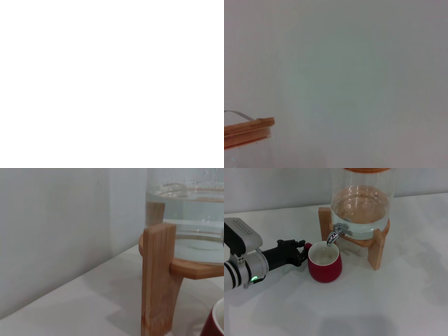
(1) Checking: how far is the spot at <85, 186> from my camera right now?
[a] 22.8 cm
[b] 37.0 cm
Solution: [b] 37.0 cm
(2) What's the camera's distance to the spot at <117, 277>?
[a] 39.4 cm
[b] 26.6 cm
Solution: [a] 39.4 cm
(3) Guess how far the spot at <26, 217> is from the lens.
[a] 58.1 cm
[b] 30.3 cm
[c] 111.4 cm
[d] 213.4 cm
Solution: [b] 30.3 cm
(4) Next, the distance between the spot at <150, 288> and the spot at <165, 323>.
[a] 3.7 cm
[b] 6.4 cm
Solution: [b] 6.4 cm
